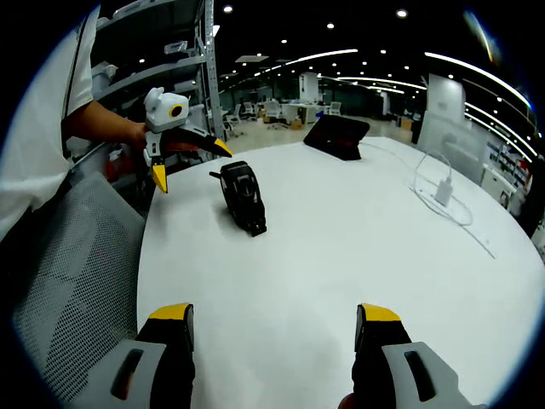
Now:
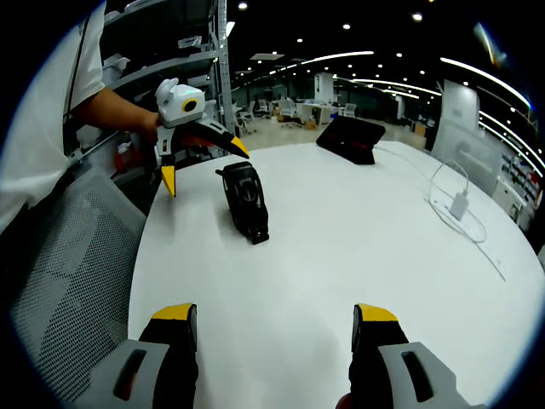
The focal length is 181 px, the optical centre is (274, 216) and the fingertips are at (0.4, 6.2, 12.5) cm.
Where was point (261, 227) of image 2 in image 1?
[258, 220]
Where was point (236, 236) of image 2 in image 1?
[235, 230]
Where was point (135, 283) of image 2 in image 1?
[140, 284]
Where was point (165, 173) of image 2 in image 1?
[157, 172]
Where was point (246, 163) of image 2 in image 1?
[242, 162]
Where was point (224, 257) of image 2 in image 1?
[225, 250]
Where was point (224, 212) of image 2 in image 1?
[222, 210]
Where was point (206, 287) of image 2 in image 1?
[208, 284]
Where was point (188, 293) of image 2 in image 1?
[191, 291]
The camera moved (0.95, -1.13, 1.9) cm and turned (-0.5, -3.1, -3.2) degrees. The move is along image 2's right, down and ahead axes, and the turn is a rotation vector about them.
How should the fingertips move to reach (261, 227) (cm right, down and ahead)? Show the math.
Match in image 1: (258, 220)
Lens distortion: small
Without the rotation = (258, 220) rotated by (0.5, 3.1, 3.2) degrees = (268, 218)
Shift in y = 218 - 227 = -9 px, too small to triangulate
Depth: about 23.8 cm
Right of the camera = (x - centre x) * depth / focal length = (261 - 274) * 23.8 / 181 = -1.7 cm
Down from the camera = (y - centre y) * depth / focal length = (227 - 216) * 23.8 / 181 = 1.4 cm
Offset = (right, down, depth) - fingertips = (-1.7, 1.4, 23.8) - (0.4, 6.2, 12.5) = (-2.1, -4.8, 11.3) cm
Between the fingers? no
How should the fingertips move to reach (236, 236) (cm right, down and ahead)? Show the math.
Match in image 1: (235, 230)
Lens distortion: too large to triangulate
Depth: about 24.9 cm
Right of the camera: about -5.4 cm
Down from the camera: about 2.7 cm
Offset = (right, down, depth) - fingertips = (-5.4, 2.7, 24.9) - (0.4, 6.2, 12.5) = (-5.8, -3.5, 12.4) cm
Between the fingers? no
